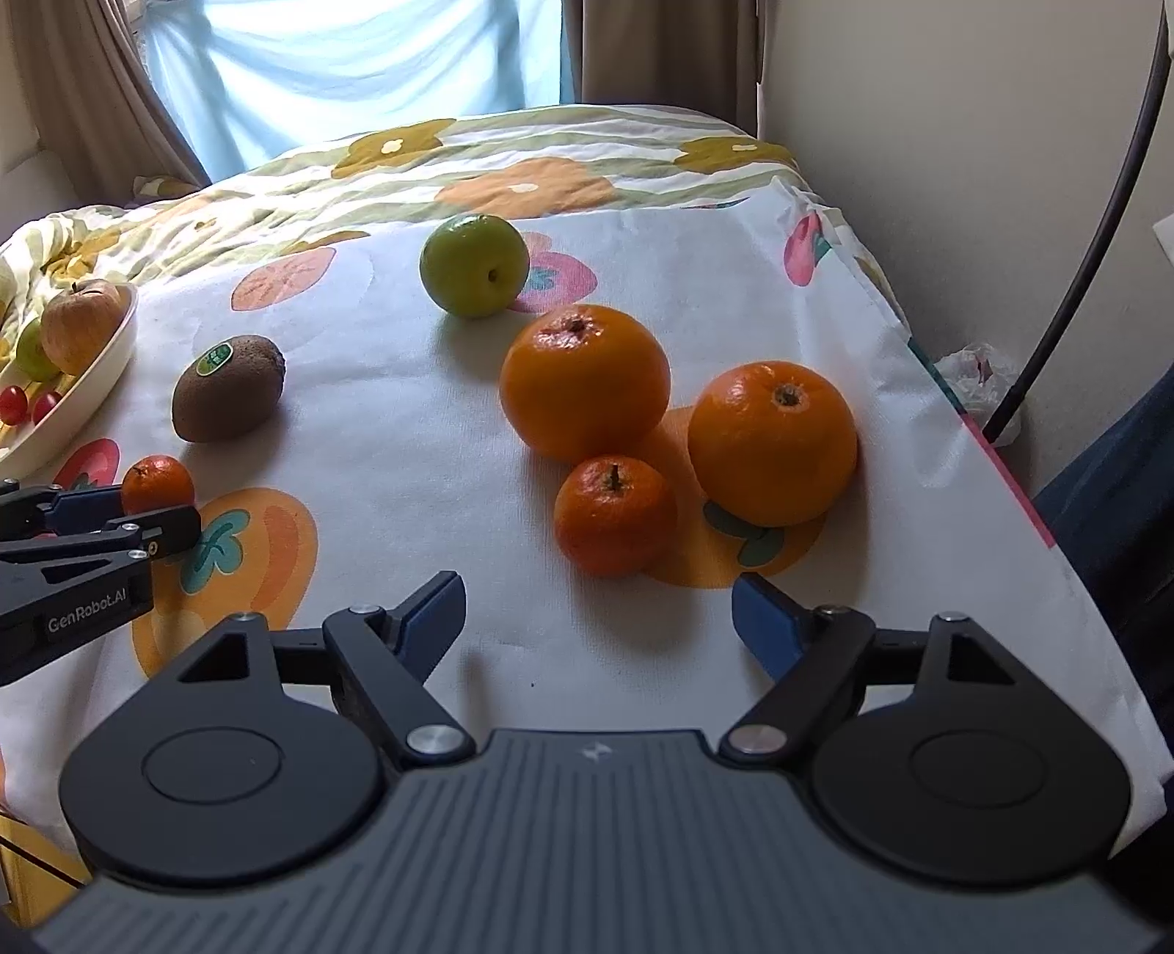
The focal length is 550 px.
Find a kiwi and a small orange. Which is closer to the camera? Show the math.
Kiwi: pixel (230, 389), depth ≈ 20.4 cm
Small orange: pixel (772, 432), depth ≈ 16.0 cm
Compare the depths: 16.0 < 20.4
Closer to the camera: small orange
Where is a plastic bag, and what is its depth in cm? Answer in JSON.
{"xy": [976, 372], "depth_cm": 60.6}
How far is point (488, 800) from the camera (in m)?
0.05
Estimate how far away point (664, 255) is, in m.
0.30
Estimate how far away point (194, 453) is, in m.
0.22
